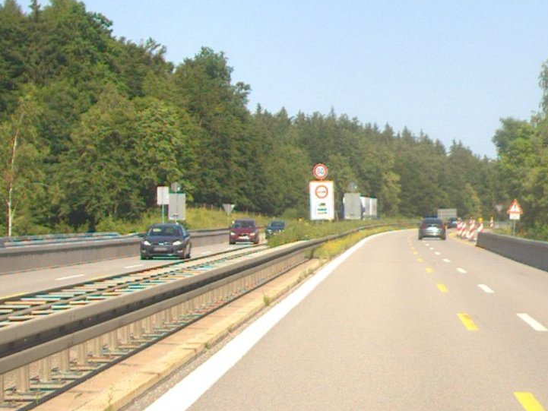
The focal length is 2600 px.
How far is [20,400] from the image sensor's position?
19.0m

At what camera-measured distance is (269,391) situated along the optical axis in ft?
69.9

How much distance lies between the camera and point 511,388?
71.9 ft

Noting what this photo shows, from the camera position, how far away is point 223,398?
66.9ft

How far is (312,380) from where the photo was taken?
74.8ft

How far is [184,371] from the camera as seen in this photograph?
2322 cm

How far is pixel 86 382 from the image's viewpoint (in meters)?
21.2

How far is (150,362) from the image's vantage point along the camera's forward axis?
927 inches

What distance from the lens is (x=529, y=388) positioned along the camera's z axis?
21.9m
